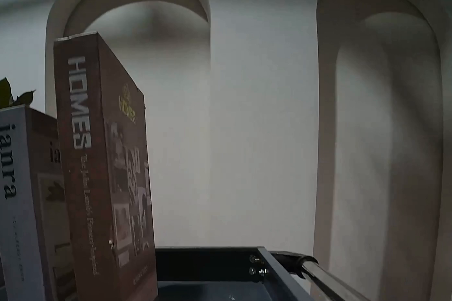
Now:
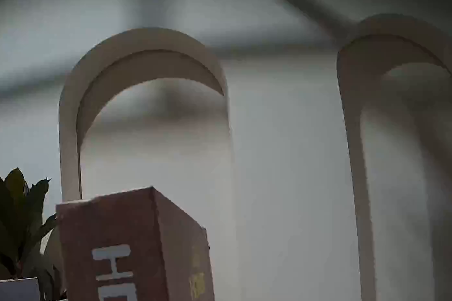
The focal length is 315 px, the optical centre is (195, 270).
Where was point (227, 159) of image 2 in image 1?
[206, 84]
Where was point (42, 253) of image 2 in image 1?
hidden
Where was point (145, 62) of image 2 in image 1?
out of view
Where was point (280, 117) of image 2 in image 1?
[258, 47]
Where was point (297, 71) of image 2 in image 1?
[279, 5]
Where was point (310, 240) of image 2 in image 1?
[274, 166]
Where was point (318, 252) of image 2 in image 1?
[280, 178]
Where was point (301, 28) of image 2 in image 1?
out of view
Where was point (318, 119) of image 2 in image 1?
[294, 52]
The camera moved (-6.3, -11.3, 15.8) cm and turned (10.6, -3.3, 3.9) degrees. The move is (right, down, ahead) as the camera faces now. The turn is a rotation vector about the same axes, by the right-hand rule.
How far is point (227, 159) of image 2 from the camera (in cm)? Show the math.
In image 1: (206, 84)
Lens distortion: too large to triangulate
Depth ≈ 152.4 cm
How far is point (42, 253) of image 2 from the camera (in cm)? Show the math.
In image 1: hidden, so can't triangulate
Depth ≈ 143.4 cm
